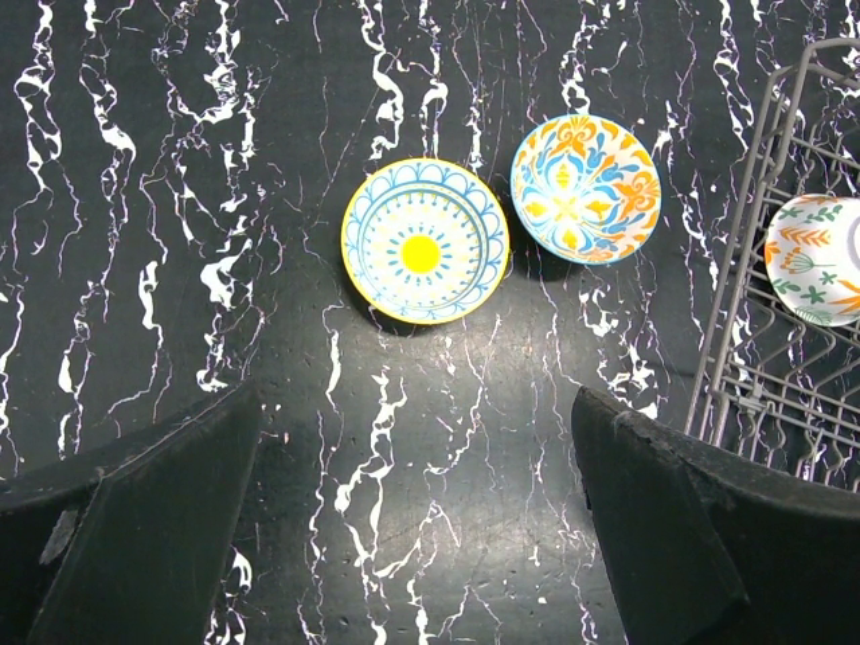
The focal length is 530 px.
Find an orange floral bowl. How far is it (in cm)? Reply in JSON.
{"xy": [813, 234], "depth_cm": 43.0}
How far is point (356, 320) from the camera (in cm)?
42.2
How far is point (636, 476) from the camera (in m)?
0.10
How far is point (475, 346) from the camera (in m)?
0.43
